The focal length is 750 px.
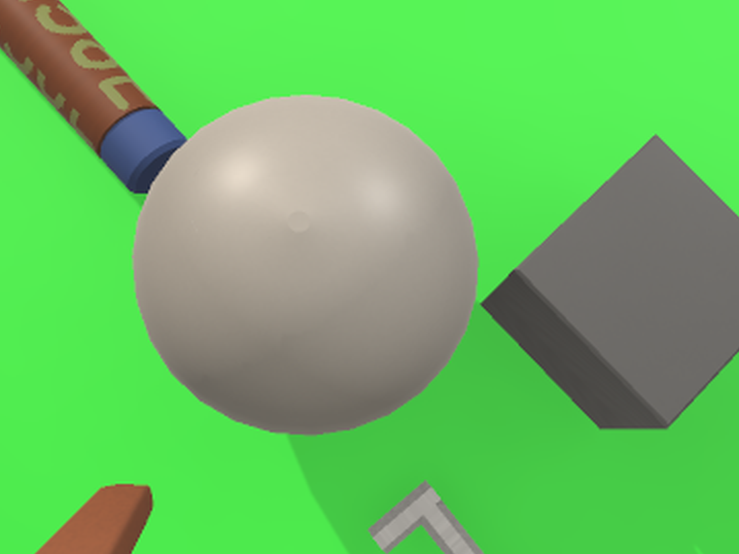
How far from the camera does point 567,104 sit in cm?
16.7

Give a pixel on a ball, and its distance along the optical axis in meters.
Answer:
(305, 264), 0.101 meters

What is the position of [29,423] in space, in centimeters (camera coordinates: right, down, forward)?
(-6.6, 2.8, 15.1)

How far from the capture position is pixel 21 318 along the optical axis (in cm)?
15.5

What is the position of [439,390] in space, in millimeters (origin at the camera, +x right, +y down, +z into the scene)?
(15, 23, 153)

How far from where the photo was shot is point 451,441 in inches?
5.96

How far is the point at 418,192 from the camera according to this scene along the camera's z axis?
109 millimetres

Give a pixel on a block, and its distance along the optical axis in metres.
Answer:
[643,293], 0.121 metres

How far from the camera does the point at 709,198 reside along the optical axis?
0.409ft

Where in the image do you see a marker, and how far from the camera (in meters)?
(19,13), 0.152 meters

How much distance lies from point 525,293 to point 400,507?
0.05 meters

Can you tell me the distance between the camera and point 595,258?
0.401 ft

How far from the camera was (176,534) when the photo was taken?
147 millimetres

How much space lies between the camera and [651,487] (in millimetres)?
150
